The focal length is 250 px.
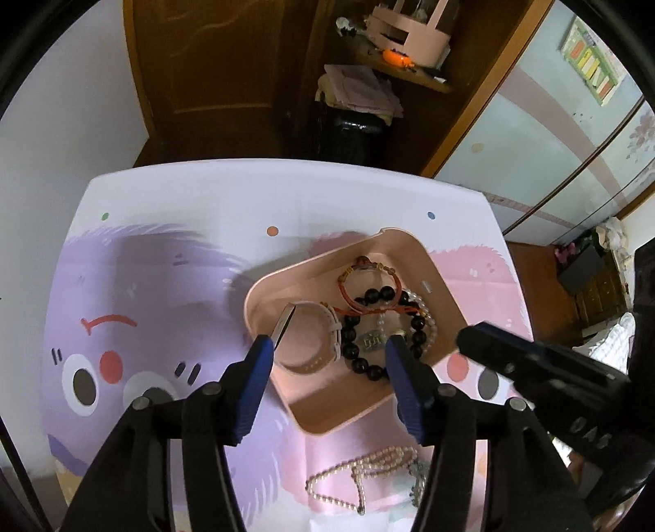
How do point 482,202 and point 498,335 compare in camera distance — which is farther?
point 482,202

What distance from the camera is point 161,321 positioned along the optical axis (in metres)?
0.200

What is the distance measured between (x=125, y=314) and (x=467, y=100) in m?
0.817

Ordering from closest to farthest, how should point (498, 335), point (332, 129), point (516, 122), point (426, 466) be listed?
1. point (498, 335)
2. point (426, 466)
3. point (516, 122)
4. point (332, 129)

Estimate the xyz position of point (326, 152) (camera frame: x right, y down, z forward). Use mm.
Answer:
(1, -528, 973)

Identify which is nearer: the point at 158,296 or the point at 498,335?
the point at 498,335

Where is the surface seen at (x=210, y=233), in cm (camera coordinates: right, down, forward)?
(-12.1, -4.7, 24.4)

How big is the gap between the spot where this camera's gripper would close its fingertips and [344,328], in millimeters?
94

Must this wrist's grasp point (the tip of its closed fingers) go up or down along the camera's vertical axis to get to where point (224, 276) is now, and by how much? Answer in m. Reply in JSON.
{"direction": "up", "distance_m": 0.036}

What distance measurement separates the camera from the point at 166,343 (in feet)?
0.636

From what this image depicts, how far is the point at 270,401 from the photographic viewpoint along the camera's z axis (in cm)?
19.7

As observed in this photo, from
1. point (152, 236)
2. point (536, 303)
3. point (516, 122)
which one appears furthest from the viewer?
point (536, 303)

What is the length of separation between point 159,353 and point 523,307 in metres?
0.470

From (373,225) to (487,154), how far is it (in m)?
0.730

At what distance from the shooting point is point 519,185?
81.0 cm

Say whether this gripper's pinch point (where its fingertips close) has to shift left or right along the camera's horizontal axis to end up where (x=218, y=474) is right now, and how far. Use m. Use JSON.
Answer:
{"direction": "left", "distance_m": 0.026}

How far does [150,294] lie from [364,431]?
24.4 cm

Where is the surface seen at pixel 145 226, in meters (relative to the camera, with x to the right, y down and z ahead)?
(-0.206, -0.059, 0.231)

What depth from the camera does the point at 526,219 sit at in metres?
1.075

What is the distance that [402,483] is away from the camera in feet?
0.593

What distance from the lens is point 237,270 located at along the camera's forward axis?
235 millimetres

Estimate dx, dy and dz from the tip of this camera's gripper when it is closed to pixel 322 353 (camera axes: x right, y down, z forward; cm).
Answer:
(-0.3, 3.3, 8.9)

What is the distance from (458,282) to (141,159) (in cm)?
147.6

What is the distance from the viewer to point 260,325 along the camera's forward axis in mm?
218

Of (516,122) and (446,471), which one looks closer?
(446,471)

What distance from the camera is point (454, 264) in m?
0.296

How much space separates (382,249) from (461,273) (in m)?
0.122
